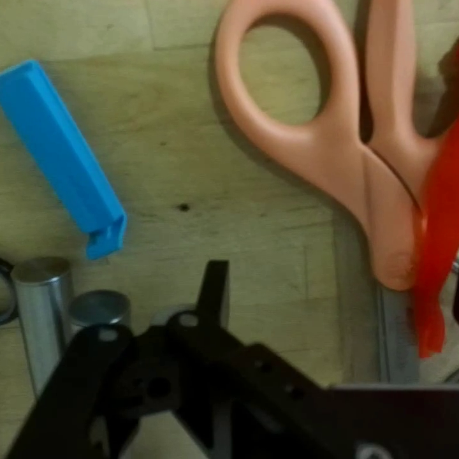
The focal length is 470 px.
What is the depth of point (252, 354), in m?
0.096
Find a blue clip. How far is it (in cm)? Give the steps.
Pixel: (59, 160)
Edge pixels: (10, 67), (117, 250)
Size in pixels = √((117 - 10)² + (250 - 67)²) = 212 px
Physical size ≈ 6.2 cm
Depth = focal length · physical size / size in pixels = 470 · 6.2 / 212 = 13.7 cm
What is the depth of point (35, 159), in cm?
14.3
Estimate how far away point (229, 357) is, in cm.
9.5
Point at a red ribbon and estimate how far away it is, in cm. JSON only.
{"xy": [457, 166], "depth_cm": 14.3}
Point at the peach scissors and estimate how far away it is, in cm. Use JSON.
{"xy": [346, 173], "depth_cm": 15.0}
